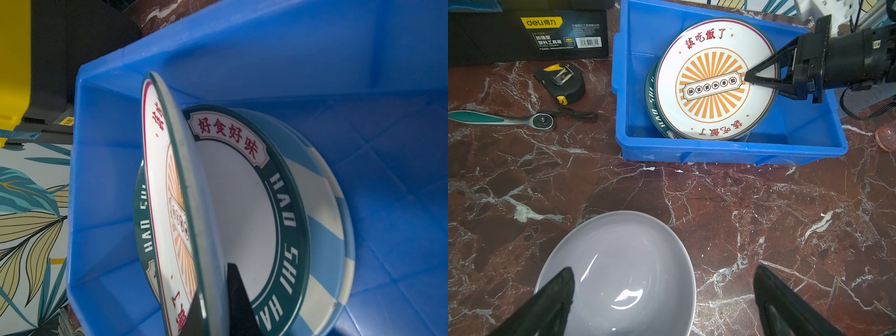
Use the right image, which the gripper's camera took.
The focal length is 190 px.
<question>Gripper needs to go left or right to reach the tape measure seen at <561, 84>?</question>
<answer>Left, that's it.</answer>
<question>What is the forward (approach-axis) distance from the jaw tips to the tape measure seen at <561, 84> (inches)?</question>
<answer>About 10.8 inches.</answer>
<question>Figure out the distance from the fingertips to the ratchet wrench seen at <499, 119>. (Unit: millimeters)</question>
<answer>I estimate 354 millimeters.</answer>
